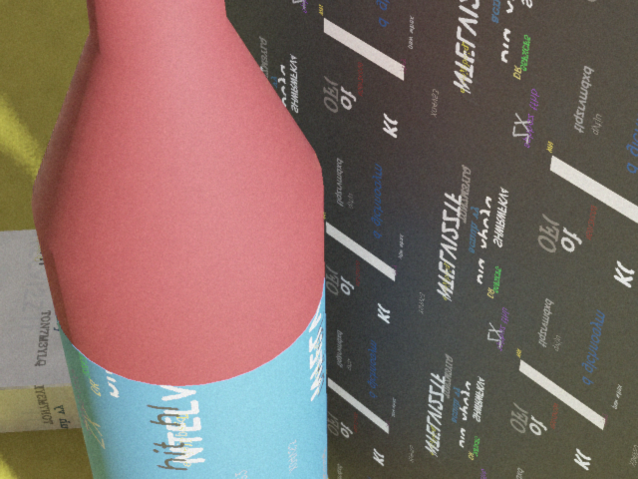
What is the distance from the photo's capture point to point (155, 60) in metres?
0.30

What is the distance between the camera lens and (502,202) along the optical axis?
1.111 feet

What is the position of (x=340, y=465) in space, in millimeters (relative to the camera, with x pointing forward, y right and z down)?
(493, 8, 83)

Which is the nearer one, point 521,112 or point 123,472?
point 521,112

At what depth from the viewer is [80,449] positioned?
518 millimetres

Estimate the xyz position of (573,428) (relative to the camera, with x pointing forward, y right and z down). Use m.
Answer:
(0.369, 0.070, 0.052)

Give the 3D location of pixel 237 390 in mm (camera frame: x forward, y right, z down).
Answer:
(356, -22, 40)

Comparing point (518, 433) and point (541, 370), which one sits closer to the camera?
point (541, 370)

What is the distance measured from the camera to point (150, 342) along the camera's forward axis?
33.8cm

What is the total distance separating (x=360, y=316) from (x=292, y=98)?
78 millimetres

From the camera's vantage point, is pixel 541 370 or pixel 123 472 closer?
pixel 541 370

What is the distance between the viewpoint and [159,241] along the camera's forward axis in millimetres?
319

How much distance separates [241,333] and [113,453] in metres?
0.07

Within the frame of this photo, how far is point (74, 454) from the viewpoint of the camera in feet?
1.70

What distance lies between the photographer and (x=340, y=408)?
0.47 m

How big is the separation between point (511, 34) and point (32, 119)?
396mm

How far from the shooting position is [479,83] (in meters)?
0.32

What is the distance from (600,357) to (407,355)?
0.278 ft

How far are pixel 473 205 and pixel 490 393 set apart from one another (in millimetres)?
69

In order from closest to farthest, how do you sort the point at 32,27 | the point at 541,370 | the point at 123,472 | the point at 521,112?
1. the point at 521,112
2. the point at 541,370
3. the point at 123,472
4. the point at 32,27

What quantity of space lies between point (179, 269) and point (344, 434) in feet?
0.56

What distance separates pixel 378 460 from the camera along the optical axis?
0.47m

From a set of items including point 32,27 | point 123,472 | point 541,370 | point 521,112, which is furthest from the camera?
point 32,27
